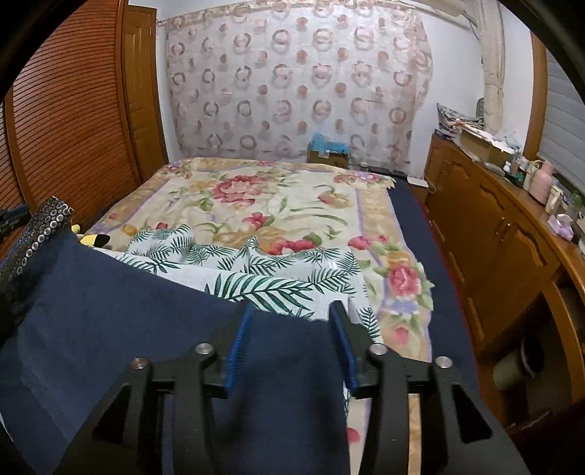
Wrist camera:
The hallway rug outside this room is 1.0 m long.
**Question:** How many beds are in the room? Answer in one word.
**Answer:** One

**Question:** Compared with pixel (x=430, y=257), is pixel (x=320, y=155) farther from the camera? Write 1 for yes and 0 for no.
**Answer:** 1

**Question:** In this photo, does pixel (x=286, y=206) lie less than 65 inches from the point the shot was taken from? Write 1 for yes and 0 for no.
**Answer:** 1

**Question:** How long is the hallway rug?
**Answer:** The hallway rug is 1.0 m long.

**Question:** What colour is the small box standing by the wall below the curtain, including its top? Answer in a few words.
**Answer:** Brown with a blue top

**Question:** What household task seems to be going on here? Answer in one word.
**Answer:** Bedmaking

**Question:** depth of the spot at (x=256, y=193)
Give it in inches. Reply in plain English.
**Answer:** Seen from the camera, the spot at (x=256, y=193) lies at a depth of 35.9 inches.

